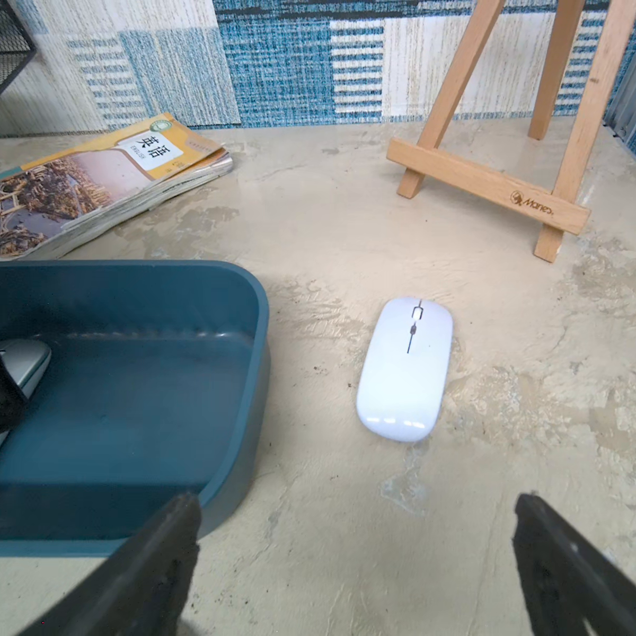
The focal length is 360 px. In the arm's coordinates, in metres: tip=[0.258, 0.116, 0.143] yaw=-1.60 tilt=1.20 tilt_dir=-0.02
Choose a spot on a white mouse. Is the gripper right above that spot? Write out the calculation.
White mouse: at (400, 389)
Going straight down, the gripper lands at: (366, 591)
Offset right in the image: about 0.024 m
Offset up in the image: about 0.100 m
Image right, in the arm's axes = (cos(yaw), sin(yaw)) = (cos(-1.60), sin(-1.60)) = (-0.029, -1.000)
Image up, in the arm's axes = (-sin(yaw), cos(yaw)) = (1.000, -0.029)
Move = offset right * image right + offset up * image up = 0.024 * (-0.029, -1.000) + 0.100 * (1.000, -0.029) = (0.099, -0.027) m
Target = tip + move = (0.258, 0.116) + (0.099, -0.027) = (0.357, 0.089) m
Length of the move = sqrt(0.099^2 + (-0.027)^2) = 0.103 m
Lined up (within 0.02 m)? 0.103 >= 0.02, so no
